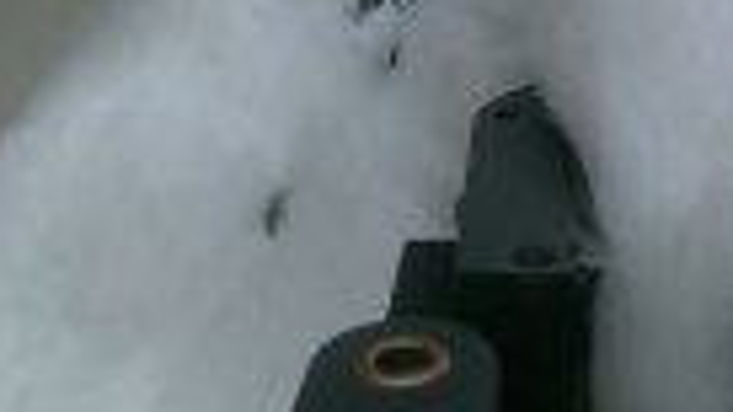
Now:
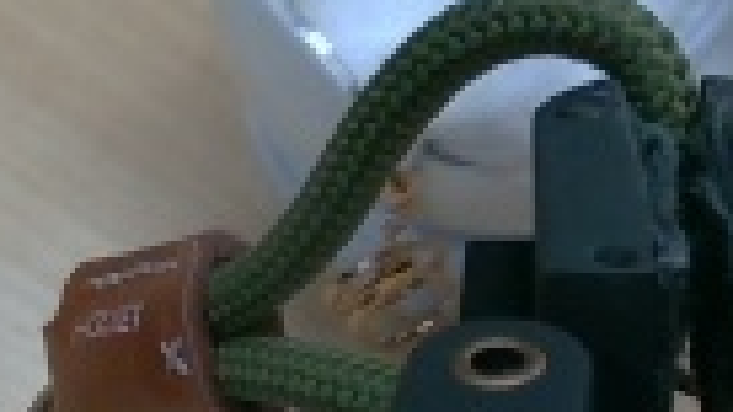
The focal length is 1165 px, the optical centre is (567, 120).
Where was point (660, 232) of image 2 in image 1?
on the gripper
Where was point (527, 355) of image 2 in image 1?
on the gripper
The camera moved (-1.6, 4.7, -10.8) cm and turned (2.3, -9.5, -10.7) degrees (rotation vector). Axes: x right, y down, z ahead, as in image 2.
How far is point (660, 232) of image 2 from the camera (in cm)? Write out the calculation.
Match in image 1: it moves with the camera, so can't triangulate
Depth by eye ≈ 8.5 cm
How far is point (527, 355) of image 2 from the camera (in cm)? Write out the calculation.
Match in image 1: it moves with the camera, so can't triangulate
Depth by eye ≈ 7.3 cm
